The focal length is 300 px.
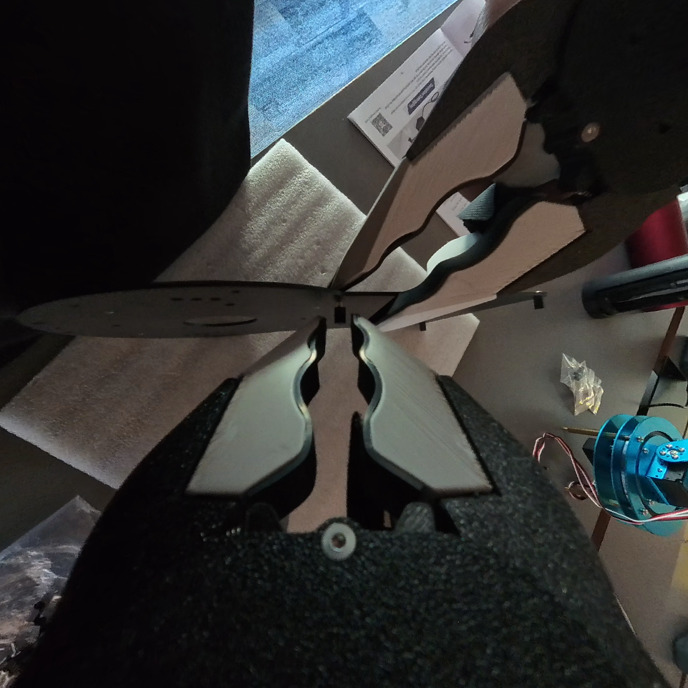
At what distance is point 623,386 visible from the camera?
43.6 centimetres

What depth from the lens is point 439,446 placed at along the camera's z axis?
0.072m

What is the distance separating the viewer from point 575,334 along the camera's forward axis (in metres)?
0.413

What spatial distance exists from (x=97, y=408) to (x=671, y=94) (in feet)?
1.082

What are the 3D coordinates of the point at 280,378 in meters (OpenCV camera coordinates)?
(-0.020, 0.011, 0.094)

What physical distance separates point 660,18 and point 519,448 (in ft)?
0.457

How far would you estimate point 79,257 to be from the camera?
0.162m

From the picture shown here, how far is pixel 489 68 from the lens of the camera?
10.5 cm

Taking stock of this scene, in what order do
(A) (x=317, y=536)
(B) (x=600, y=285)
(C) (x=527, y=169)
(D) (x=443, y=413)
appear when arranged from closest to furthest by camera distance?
(A) (x=317, y=536) → (D) (x=443, y=413) → (C) (x=527, y=169) → (B) (x=600, y=285)

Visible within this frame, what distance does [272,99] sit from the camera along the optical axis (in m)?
1.475

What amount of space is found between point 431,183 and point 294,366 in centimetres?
8.9

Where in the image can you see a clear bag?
(582,382)

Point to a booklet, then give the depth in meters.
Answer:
[406, 106], 0.355 meters

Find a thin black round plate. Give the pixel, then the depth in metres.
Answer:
(157,312), 0.120 metres

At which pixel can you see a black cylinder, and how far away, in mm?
[644, 285], 367 mm

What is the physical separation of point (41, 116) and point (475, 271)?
166 mm

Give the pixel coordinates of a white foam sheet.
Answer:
(274, 230)

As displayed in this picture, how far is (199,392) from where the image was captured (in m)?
0.236

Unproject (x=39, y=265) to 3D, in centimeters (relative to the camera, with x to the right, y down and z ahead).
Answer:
(-13.9, -3.6, 13.8)

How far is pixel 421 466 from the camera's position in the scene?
0.068m

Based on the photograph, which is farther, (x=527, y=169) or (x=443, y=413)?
(x=527, y=169)

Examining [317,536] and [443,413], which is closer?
[317,536]
